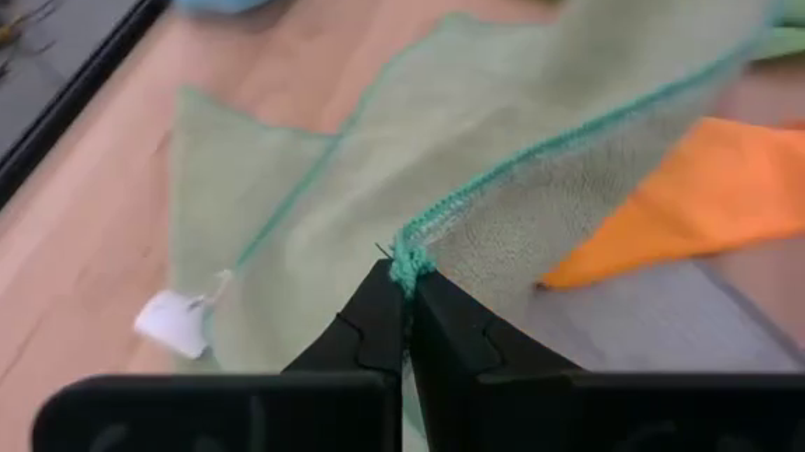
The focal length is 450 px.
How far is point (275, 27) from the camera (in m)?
0.47
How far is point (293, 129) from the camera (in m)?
0.39
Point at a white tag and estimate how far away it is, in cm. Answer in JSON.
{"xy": [170, 318], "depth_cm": 32.0}
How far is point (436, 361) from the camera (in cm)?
7.7
